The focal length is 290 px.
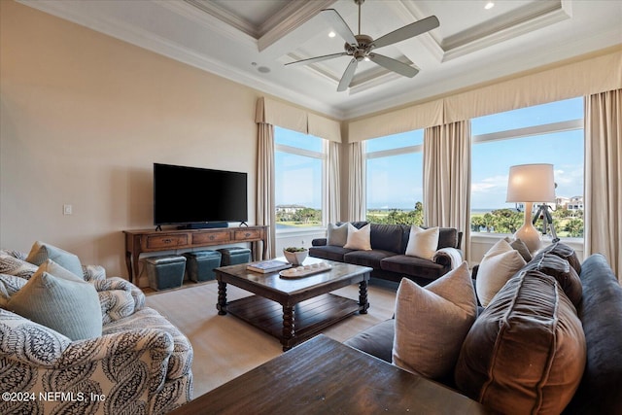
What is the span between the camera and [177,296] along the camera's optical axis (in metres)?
3.46

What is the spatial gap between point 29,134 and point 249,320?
122 inches

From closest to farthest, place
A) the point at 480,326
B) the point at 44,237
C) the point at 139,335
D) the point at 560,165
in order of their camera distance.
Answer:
1. the point at 480,326
2. the point at 139,335
3. the point at 44,237
4. the point at 560,165

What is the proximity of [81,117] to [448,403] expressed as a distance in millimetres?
4359

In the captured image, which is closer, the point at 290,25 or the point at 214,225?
the point at 290,25

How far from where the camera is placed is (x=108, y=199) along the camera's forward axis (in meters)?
3.60

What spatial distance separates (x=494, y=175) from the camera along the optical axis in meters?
4.64

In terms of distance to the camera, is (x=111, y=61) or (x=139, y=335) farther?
(x=111, y=61)

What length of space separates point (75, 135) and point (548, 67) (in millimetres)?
6195

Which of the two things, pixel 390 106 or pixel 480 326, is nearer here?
pixel 480 326

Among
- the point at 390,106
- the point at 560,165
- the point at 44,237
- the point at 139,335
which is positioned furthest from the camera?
the point at 390,106

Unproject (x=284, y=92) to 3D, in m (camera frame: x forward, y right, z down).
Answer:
(5.42, -0.51, -2.17)

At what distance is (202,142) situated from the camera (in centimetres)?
444

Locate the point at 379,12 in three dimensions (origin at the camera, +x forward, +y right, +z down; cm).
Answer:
(330, 79, -225)

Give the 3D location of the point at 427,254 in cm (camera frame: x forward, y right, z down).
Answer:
(371, 150, 60)

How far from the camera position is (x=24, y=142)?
306cm

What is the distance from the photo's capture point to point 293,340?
7.46 feet

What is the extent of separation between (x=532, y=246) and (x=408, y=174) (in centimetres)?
298

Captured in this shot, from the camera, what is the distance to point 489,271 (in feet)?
6.36

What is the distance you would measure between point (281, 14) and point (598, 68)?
4007mm

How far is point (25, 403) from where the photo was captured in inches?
40.4

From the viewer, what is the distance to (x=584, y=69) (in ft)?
12.0

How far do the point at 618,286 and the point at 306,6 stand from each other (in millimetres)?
3555
